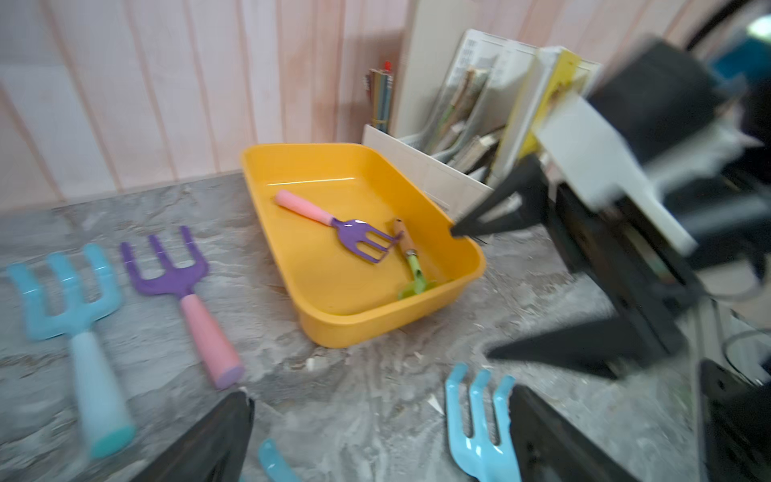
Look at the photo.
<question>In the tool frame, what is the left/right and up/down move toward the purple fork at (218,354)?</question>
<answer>The sideways and vertical offset from the gripper's axis to the purple fork at (218,354) is 142 millimetres to the left and 100 millimetres down.</answer>
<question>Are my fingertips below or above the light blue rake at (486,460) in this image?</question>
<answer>The fingertips appear above the light blue rake at (486,460) in the image.</answer>
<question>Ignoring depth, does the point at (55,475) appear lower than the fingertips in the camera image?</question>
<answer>Yes.</answer>
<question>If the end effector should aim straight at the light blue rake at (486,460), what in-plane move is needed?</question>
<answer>It needs 95 millimetres to the right and 179 millimetres down.</answer>
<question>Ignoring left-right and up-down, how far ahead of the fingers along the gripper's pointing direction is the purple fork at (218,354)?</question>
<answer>Approx. 111 millimetres.</answer>
